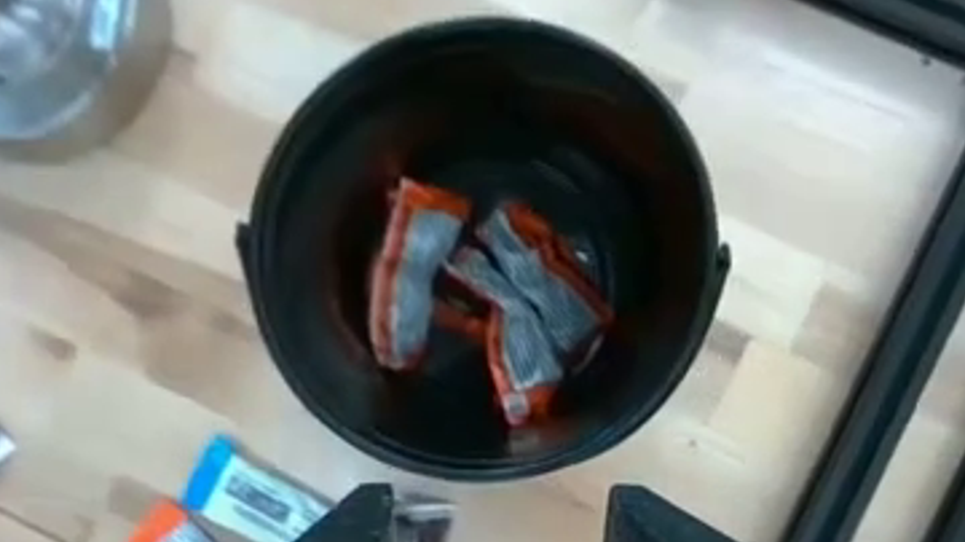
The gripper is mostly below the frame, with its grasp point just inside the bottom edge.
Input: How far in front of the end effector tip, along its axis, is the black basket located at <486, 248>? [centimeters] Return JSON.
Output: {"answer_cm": 28.0}
